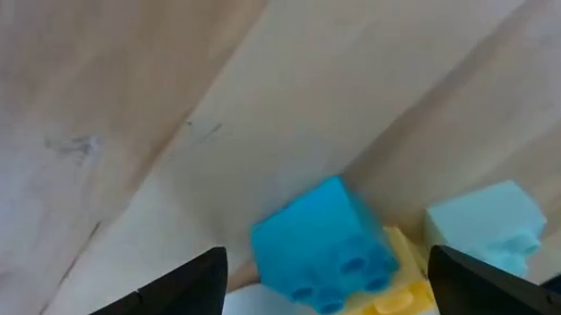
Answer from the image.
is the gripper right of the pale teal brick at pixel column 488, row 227 no
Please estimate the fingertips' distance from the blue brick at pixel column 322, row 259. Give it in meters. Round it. It measures 0.02m.
